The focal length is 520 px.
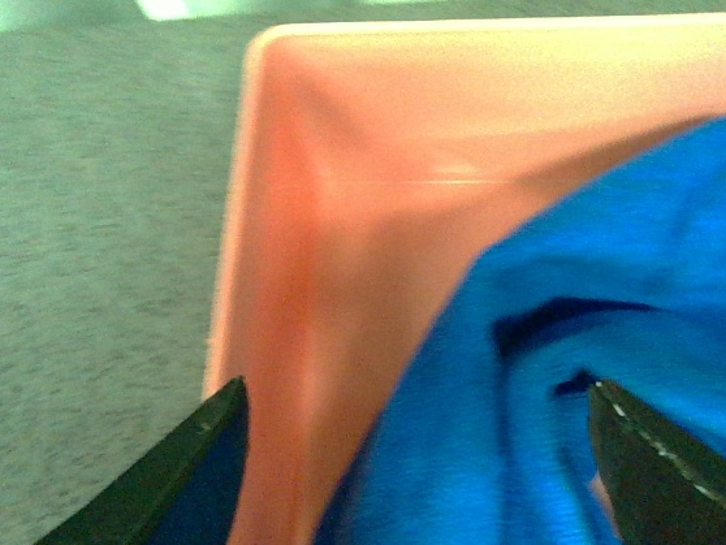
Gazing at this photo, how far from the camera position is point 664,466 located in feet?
0.247

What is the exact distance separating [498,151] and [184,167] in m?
0.187

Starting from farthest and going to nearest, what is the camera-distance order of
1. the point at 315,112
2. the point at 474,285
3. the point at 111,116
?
the point at 111,116, the point at 315,112, the point at 474,285

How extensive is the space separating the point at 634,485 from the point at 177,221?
27.3 cm

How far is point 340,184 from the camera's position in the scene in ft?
0.929

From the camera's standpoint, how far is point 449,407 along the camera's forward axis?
17.4 centimetres

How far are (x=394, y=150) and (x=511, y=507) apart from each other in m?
0.164

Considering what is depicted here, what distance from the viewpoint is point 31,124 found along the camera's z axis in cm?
34.0

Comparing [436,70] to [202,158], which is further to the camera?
[202,158]

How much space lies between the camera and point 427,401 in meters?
0.178

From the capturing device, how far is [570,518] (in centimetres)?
15.6

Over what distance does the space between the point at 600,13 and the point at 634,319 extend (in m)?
0.239

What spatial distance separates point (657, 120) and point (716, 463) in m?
0.196

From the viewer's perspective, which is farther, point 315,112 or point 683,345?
point 315,112

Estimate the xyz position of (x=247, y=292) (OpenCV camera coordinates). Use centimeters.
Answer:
(-3.7, 0.6, 16.5)

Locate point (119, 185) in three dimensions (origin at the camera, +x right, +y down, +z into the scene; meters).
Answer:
(-0.148, -0.053, 0.315)

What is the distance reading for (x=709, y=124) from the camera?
0.221 m

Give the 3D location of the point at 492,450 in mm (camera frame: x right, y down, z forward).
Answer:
(42, 57, 165)

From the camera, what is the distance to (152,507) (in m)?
0.066

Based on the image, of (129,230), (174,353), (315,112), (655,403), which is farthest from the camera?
(129,230)

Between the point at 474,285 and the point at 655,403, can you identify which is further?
the point at 474,285

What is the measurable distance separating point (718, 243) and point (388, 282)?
14.7 centimetres

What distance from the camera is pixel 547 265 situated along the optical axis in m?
0.201
